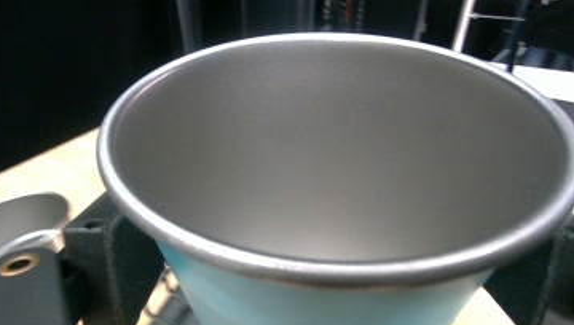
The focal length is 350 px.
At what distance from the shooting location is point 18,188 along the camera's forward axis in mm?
415

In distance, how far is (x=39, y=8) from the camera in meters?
1.004

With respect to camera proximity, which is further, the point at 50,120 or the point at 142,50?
the point at 142,50

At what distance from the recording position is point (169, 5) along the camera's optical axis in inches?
55.75

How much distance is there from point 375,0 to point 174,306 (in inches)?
55.51

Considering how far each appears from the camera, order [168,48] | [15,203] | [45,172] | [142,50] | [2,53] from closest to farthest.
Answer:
[15,203] → [45,172] → [2,53] → [142,50] → [168,48]

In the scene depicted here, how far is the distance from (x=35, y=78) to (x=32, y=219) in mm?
988

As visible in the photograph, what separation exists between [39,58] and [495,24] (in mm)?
1630

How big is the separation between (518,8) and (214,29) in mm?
1185

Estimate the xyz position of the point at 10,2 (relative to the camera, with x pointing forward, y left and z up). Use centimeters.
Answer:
(93.6, 77.3, 44.8)

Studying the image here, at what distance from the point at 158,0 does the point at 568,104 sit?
1.484m

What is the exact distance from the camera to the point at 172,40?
1481 millimetres

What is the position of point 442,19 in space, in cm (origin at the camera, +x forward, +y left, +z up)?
(126.6, -56.0, 51.6)

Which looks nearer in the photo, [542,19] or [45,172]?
[45,172]

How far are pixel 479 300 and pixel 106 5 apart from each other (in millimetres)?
1376

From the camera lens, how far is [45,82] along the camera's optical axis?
3.498 ft

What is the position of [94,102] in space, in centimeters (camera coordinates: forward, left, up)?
(123.4, 70.0, 21.8)

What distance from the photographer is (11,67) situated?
97.5cm

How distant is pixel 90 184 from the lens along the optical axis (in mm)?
425

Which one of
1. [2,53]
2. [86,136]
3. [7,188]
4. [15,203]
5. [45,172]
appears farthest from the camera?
[2,53]

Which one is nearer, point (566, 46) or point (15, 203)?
point (15, 203)

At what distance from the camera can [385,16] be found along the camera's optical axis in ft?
4.496

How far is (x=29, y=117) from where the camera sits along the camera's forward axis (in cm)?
104.5
